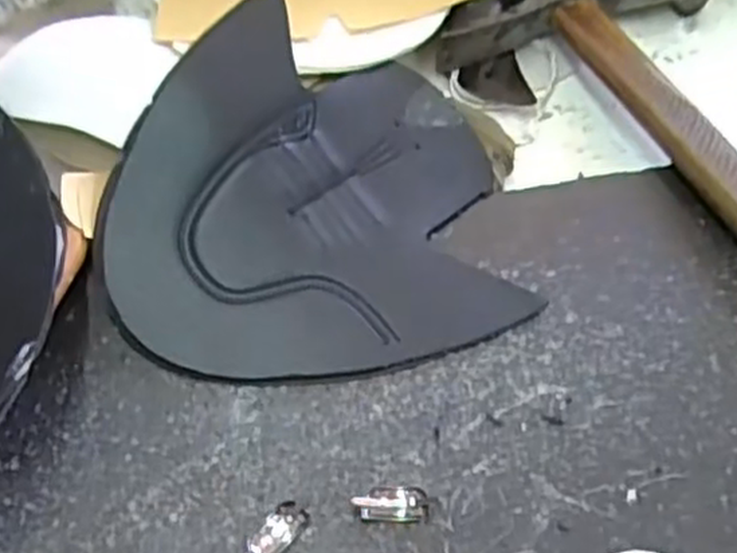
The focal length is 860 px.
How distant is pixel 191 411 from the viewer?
0.34m

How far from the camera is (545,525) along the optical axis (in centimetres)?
32.0

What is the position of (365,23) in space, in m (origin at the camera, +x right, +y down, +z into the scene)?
(-0.002, -0.122, 0.420)

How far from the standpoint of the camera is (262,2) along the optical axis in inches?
15.96

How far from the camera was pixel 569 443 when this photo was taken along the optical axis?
1.105 ft

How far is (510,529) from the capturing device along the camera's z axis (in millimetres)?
319

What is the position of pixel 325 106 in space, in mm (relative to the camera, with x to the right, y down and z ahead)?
(-20, -78, 399)

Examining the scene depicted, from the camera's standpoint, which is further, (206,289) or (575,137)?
(575,137)

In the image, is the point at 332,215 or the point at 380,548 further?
the point at 332,215

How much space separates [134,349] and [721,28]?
34.3 centimetres

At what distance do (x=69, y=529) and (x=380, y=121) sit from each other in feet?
0.72

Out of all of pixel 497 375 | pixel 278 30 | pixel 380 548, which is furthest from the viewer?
pixel 278 30

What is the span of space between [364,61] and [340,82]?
0.02 metres

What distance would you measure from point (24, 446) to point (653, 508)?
24.2 centimetres

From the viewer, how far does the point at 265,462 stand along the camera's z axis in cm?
33.1

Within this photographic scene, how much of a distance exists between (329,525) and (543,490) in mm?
81

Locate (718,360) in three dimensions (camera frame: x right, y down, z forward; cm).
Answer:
(14.1, 3.4, 35.4)

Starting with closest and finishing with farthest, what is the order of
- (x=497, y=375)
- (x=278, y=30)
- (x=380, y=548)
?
(x=380, y=548) → (x=497, y=375) → (x=278, y=30)

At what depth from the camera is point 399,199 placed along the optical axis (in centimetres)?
38.7

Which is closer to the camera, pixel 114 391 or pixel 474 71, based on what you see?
pixel 114 391

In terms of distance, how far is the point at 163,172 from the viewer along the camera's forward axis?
0.38 meters

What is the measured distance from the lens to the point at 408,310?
1.190 ft

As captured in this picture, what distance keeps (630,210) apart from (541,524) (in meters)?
0.15
